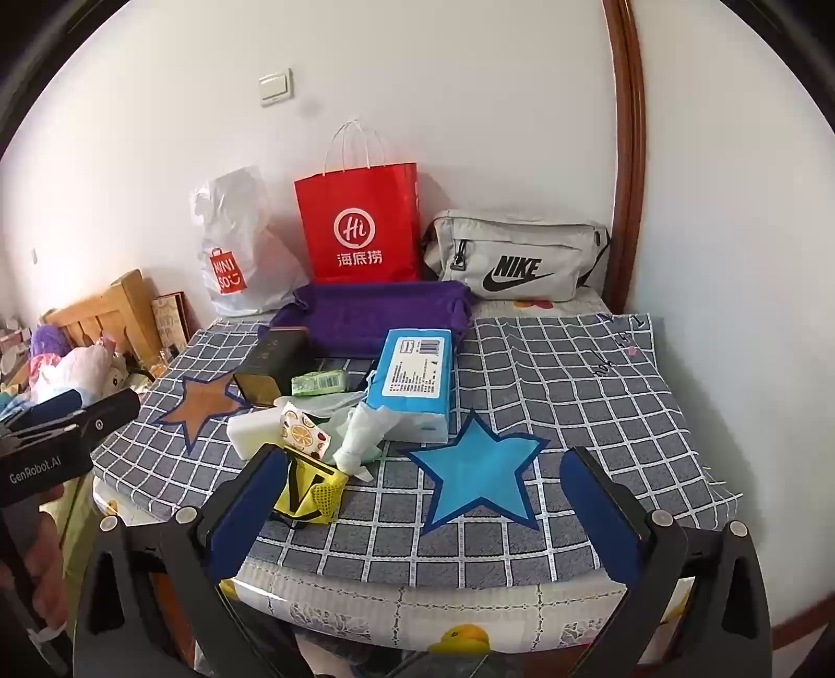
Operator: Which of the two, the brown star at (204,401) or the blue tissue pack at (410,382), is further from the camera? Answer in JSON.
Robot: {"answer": "brown star"}
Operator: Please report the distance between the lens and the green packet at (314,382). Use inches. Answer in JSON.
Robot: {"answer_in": 15.9}
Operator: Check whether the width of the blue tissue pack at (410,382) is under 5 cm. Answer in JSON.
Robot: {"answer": false}
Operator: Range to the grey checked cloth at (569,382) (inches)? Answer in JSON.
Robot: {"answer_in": 16.6}
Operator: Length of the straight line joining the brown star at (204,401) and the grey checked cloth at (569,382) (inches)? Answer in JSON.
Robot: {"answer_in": 22.2}
